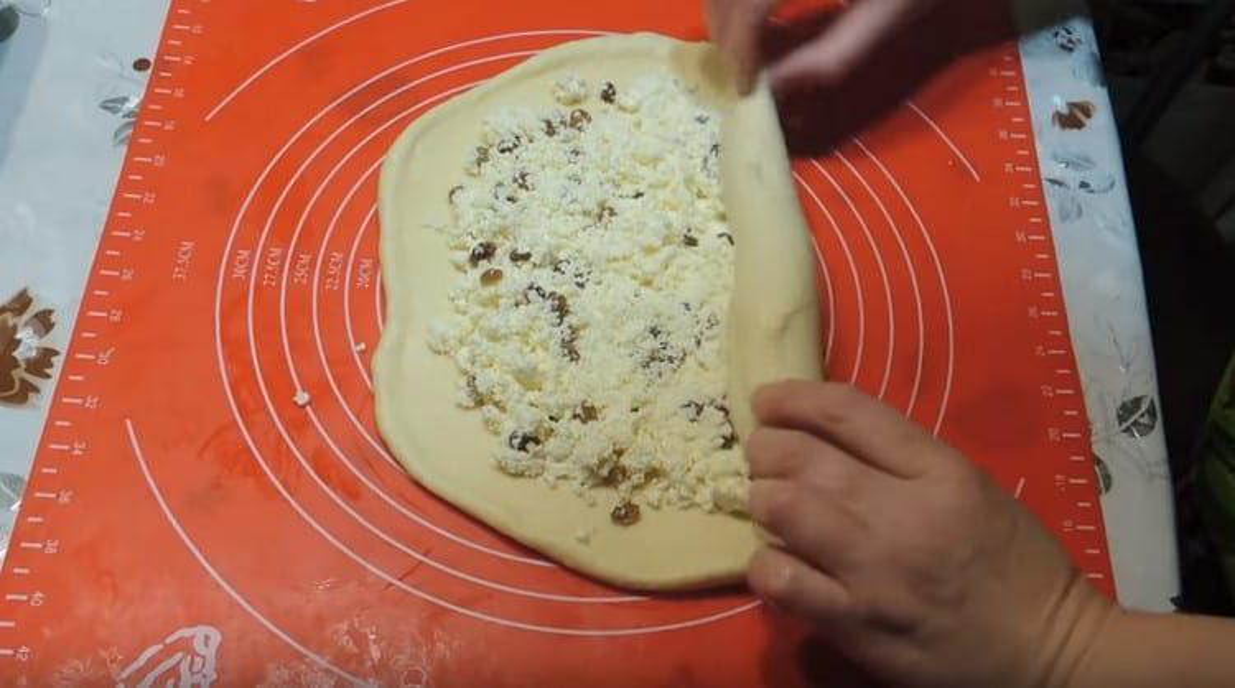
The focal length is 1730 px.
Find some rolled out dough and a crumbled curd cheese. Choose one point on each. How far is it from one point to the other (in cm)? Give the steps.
Rolled out dough: at (428, 282), depth ~ 72.7 cm
Crumbled curd cheese: at (600, 293), depth ~ 71.2 cm
Offset across the image ~ 7.2 cm
Depth offset = 72.7 - 71.2 = 1.5 cm
Distance = sqrt(offset across the image**2 + depth offset**2) = sqrt(7.2**2 + 1.5**2) = 7.4 cm
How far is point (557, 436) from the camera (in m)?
0.686
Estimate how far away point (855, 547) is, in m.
0.608
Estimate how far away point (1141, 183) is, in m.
0.840
